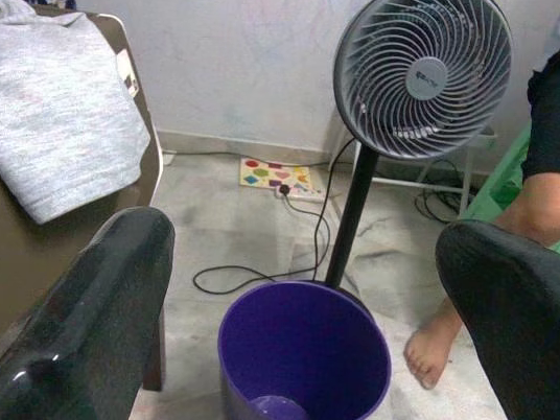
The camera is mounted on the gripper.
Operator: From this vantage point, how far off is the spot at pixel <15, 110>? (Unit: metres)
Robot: 0.249 m
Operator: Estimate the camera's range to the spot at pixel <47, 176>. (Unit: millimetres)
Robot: 247 mm
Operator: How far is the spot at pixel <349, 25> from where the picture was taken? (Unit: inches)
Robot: 24.2 in
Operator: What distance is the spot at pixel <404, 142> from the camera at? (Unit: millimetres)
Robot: 666 mm
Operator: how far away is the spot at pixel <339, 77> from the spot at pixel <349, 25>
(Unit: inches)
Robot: 3.0 in
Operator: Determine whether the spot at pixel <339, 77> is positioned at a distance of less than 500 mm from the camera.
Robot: No
